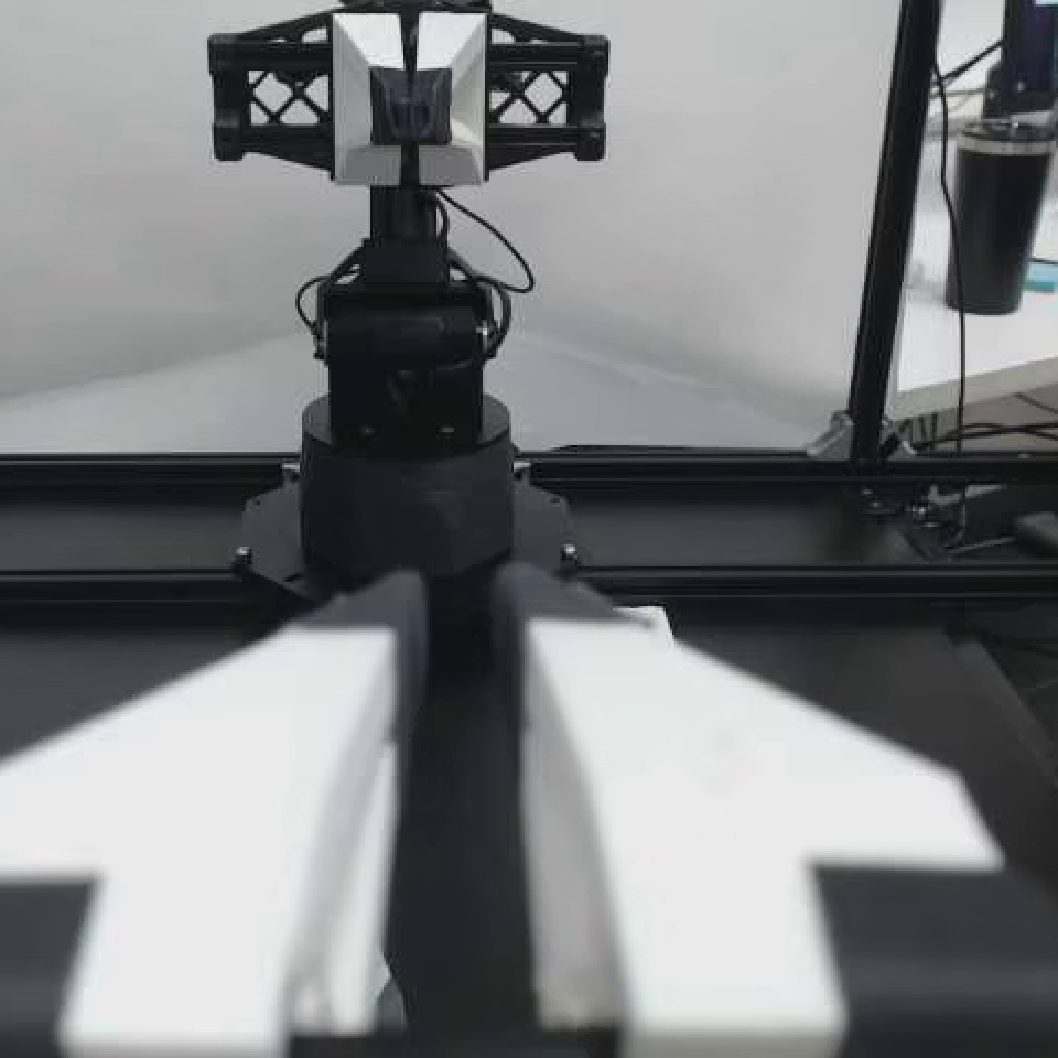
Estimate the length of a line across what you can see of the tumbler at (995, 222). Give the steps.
True size: about 16.6 cm
Endpoints: (983, 316), (1010, 118)
Apparent size = sqrt((1010 - 983)^2 + (316 - 118)^2) = 200 px
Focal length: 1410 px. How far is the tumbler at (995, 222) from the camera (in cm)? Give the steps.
Distance from the camera = focal length * true size / apparent size = 1410 * 16.6 / 200 = 117.0 cm
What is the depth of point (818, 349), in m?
0.951
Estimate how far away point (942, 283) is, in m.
1.290
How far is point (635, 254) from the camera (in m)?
0.952
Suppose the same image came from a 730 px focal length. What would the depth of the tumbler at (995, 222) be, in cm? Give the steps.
Distance from the camera = focal length * true size / apparent size = 730 * 16.6 / 200 = 60.6 cm
